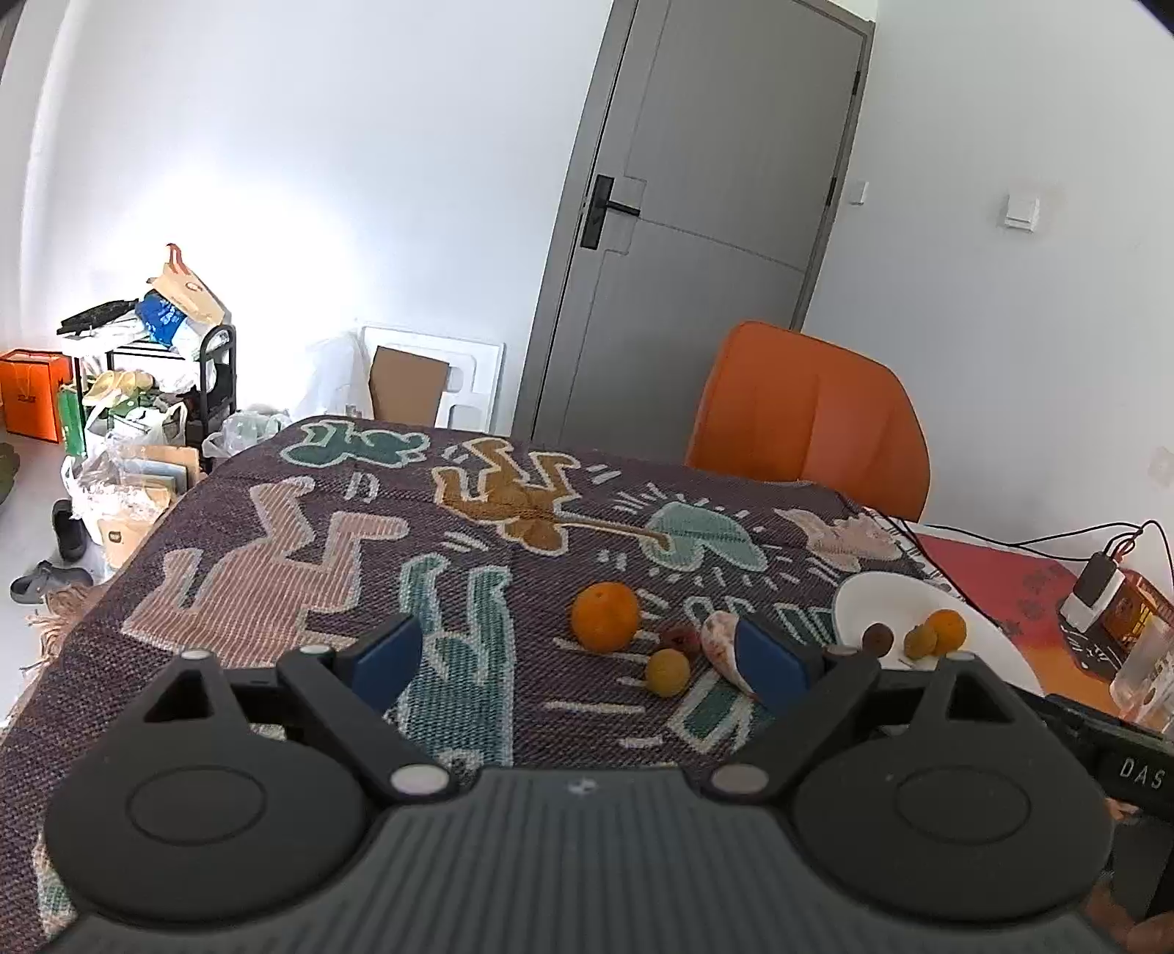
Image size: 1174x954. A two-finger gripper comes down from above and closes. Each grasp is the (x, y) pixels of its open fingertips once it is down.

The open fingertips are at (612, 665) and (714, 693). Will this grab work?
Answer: Yes

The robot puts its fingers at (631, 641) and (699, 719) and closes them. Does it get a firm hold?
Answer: No

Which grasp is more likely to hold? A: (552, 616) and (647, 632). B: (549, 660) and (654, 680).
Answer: A

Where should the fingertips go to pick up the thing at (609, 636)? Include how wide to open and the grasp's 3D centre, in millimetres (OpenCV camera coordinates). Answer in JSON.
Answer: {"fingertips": [[552, 612], [649, 645]], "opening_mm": 61, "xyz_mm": [11, 82, 318]}

